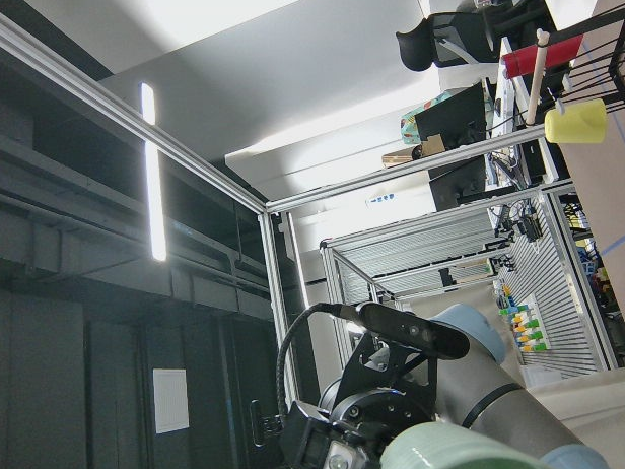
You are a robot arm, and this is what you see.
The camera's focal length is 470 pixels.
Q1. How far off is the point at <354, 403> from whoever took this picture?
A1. 11.8 in

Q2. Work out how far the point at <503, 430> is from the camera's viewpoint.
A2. 13.7 in

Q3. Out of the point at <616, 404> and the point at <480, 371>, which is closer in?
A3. The point at <480, 371>

